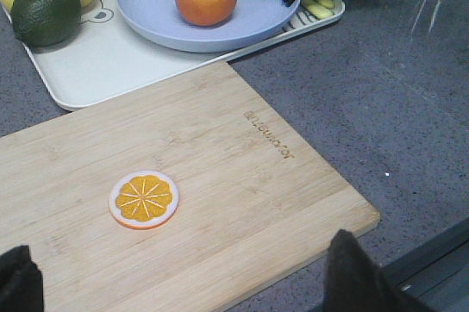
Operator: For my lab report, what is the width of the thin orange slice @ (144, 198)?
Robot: 0.056 m
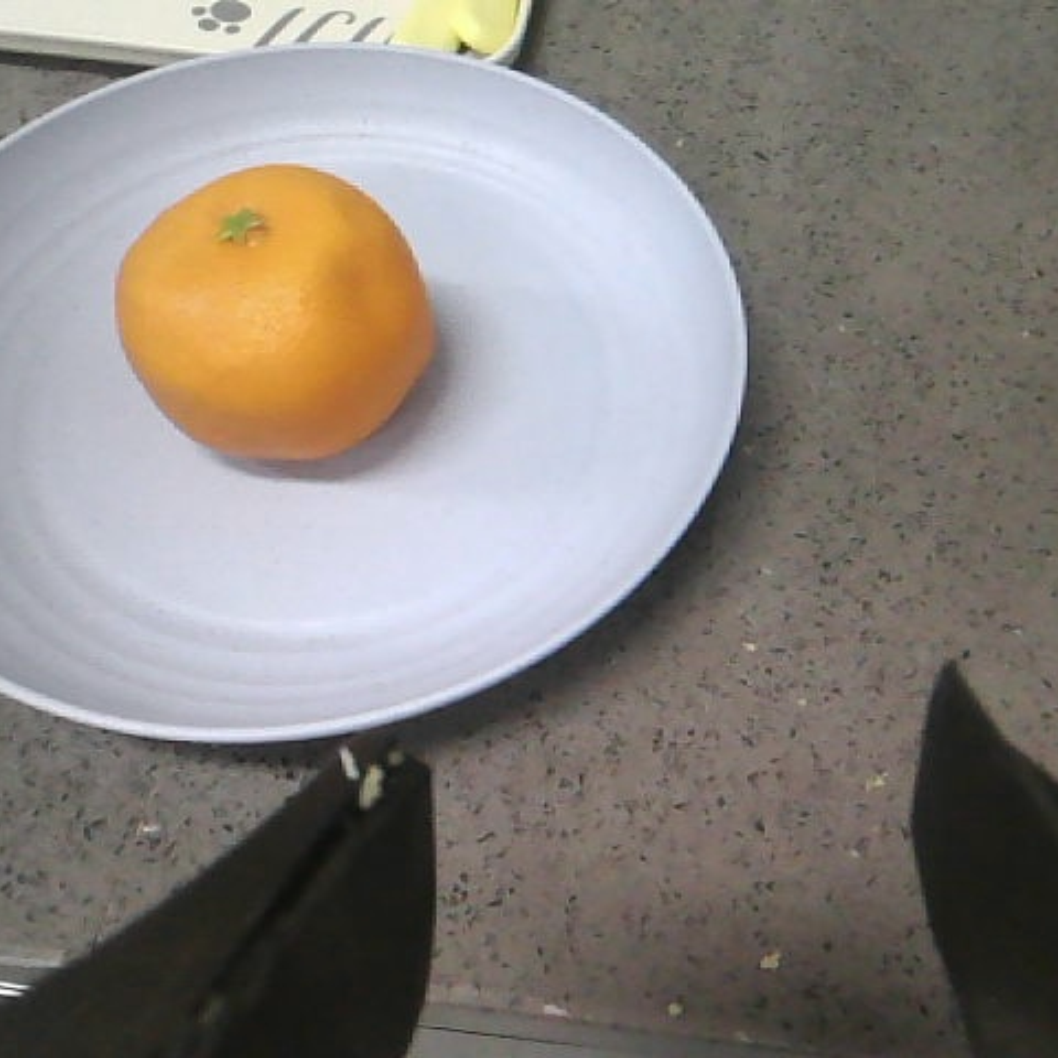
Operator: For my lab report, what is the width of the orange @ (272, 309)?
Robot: 0.071 m
